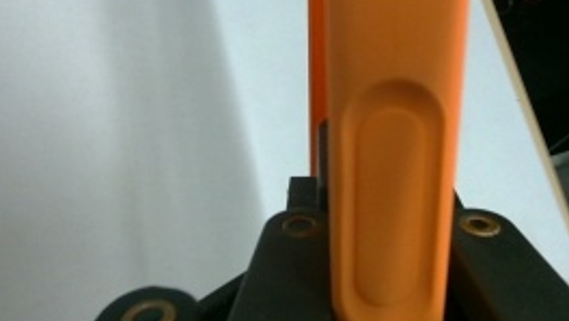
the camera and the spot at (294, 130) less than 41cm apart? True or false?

true

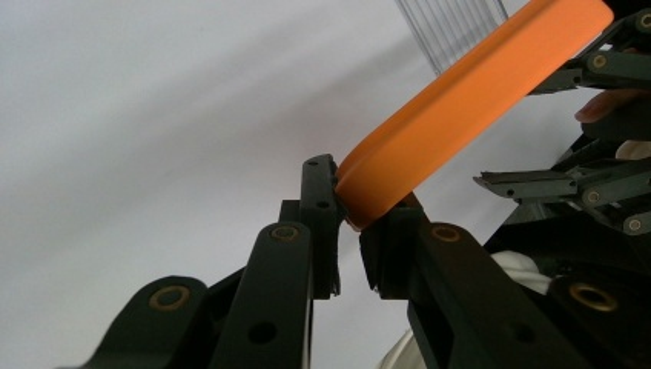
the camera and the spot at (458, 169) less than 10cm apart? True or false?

false

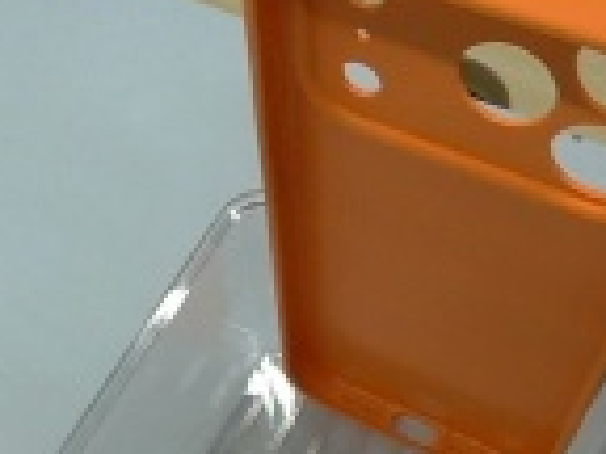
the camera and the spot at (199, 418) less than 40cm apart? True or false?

true

